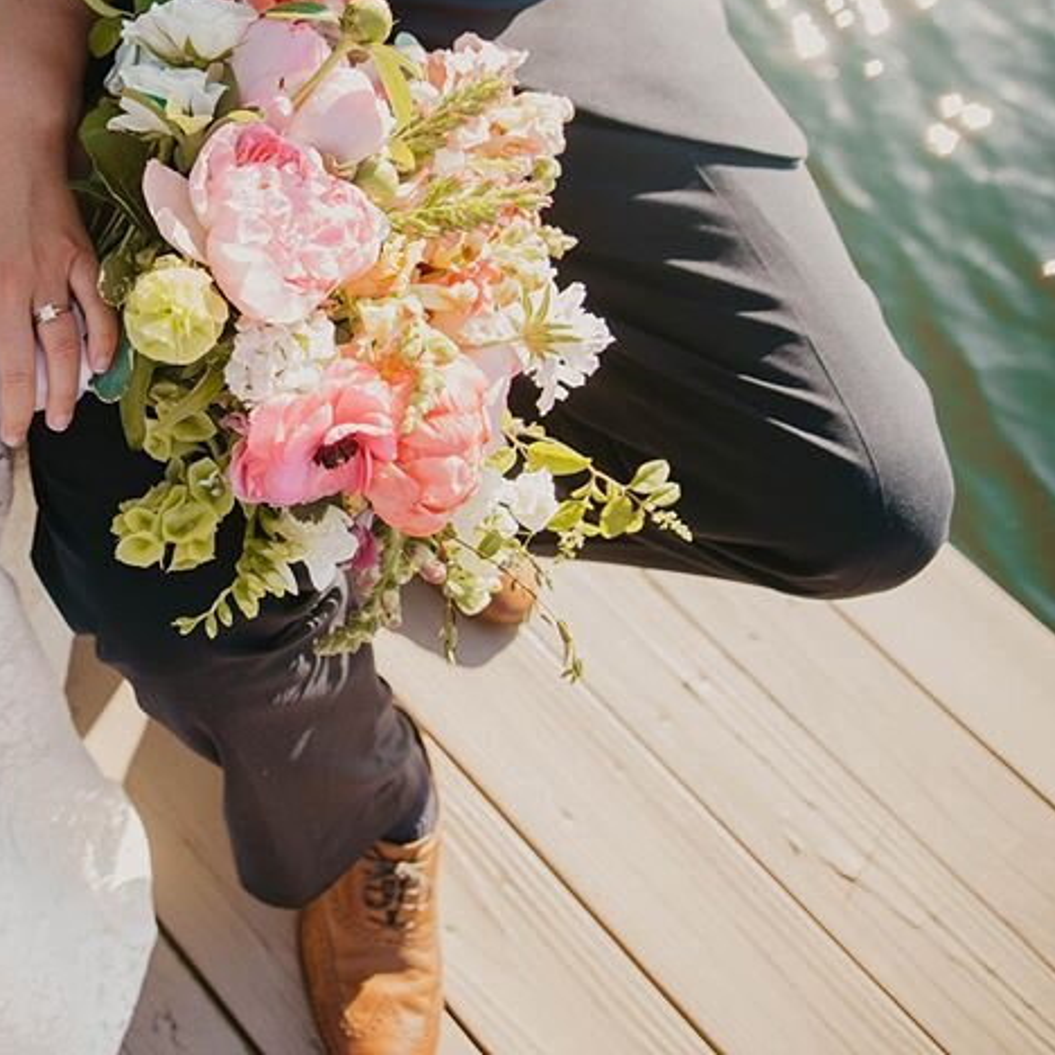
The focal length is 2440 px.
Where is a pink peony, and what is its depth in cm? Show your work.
Position in the image: (267, 222)
Endpoints: (147, 167), (366, 269)
Span in the image = sqrt((366 - 147)^2 + (269 - 167)^2) = 242 px
Physical span: about 11.6 cm
Depth = focal length * physical span / span in the image = 2440 * 11.6 / 242 = 117.0 cm
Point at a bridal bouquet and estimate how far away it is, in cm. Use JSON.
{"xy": [323, 260], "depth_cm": 116.5}
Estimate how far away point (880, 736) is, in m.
1.91
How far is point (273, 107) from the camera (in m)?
1.22
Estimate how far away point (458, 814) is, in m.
1.82
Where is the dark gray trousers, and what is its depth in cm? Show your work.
Position in the image: (668, 386)
Endpoints: (147, 711), (871, 298)
Span in the image = sqrt((871 - 147)^2 + (711 - 298)^2) = 834 px
Physical span: about 54.2 cm
Depth = focal length * physical span / span in the image = 2440 * 54.2 / 834 = 158.6 cm
